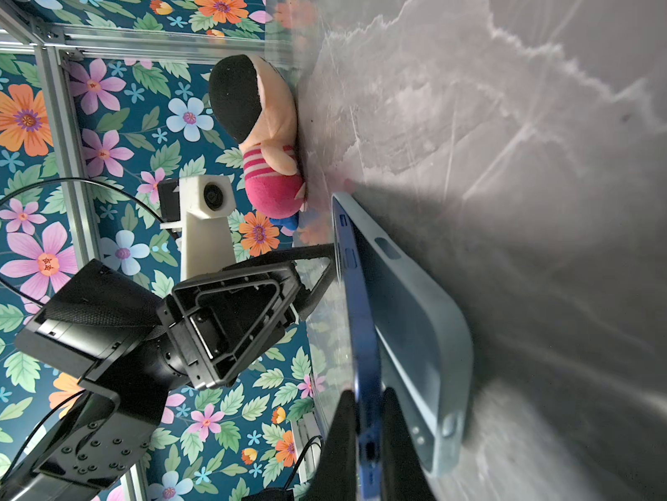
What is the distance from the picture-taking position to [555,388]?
65 mm

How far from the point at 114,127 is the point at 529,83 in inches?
30.33

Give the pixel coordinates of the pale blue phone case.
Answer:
[420,330]

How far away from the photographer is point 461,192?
0.086 meters

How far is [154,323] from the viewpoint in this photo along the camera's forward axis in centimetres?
25.0

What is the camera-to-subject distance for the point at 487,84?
0.229ft

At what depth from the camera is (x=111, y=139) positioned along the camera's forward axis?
0.622 m

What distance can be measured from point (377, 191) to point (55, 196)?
2.376ft

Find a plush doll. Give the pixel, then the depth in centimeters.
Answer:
(268, 143), 34.0 centimeters

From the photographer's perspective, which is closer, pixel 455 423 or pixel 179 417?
pixel 455 423

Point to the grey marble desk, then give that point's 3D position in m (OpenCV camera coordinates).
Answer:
[597,173], at (0.051, -0.014, 0.048)

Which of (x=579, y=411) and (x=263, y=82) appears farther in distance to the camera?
(x=263, y=82)

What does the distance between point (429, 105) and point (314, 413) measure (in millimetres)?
767

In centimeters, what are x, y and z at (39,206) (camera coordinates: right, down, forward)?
(-55.4, -8.0, 60.3)

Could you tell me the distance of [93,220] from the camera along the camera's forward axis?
2.002ft

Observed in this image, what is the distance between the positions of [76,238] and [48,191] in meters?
0.102

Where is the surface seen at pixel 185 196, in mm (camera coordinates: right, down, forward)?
(-105, -37, 215)

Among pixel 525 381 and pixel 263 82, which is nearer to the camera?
pixel 525 381

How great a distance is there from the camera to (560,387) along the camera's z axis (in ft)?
0.208

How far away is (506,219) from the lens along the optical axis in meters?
0.071
